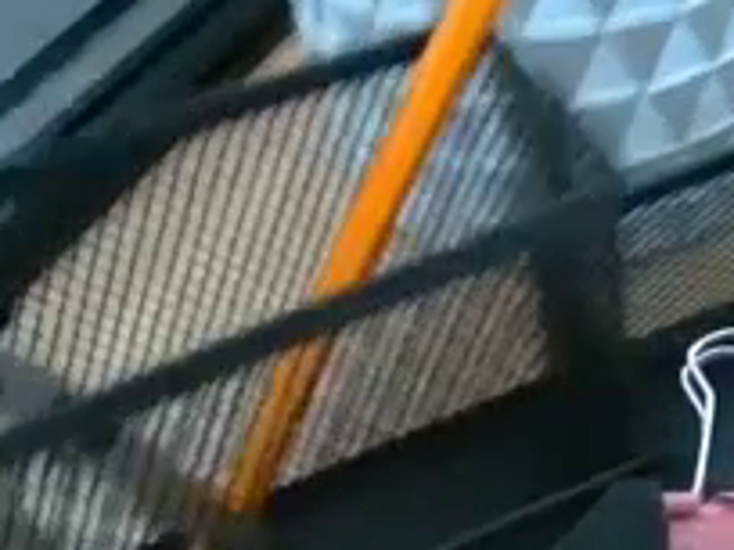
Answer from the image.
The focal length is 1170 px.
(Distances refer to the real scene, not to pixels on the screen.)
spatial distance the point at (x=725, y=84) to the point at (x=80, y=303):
15 centimeters.
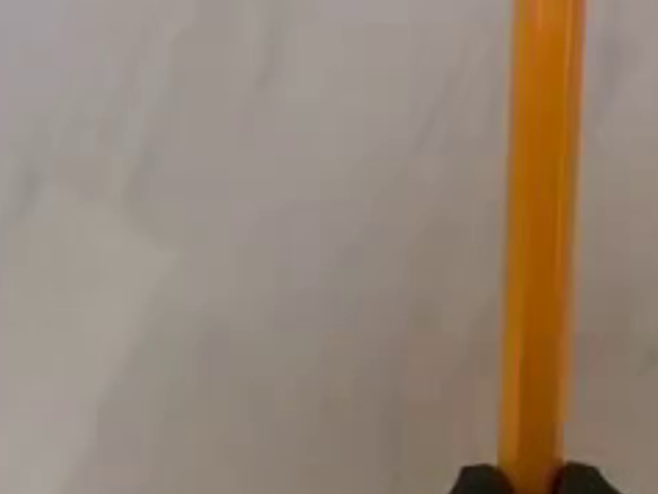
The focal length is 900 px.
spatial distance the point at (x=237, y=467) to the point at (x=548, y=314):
7 centimeters.
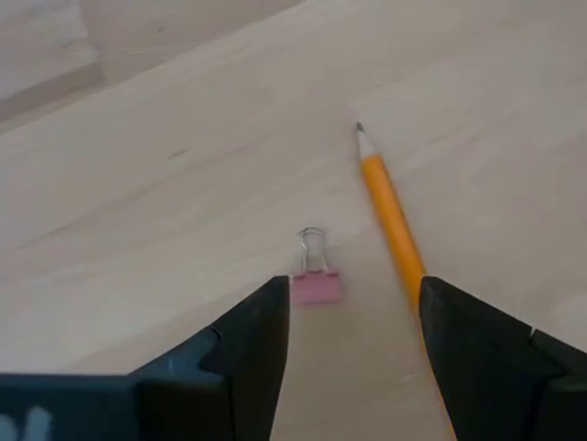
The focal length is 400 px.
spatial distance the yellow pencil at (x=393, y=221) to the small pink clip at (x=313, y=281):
3 centimeters.
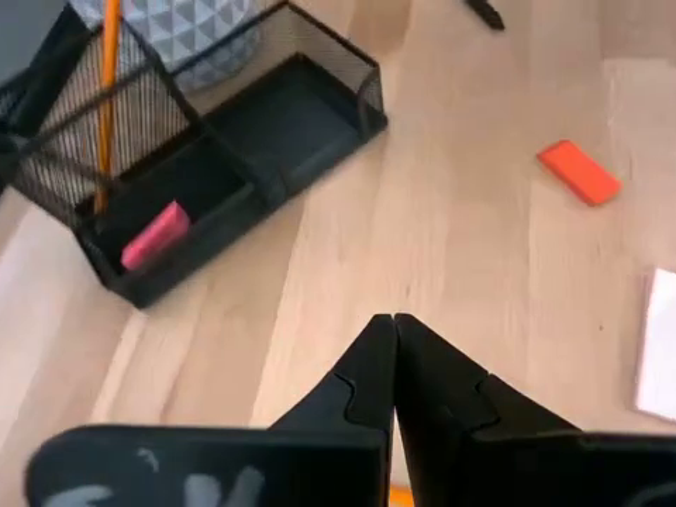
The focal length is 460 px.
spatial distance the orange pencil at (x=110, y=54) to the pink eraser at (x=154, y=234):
11 centimeters.
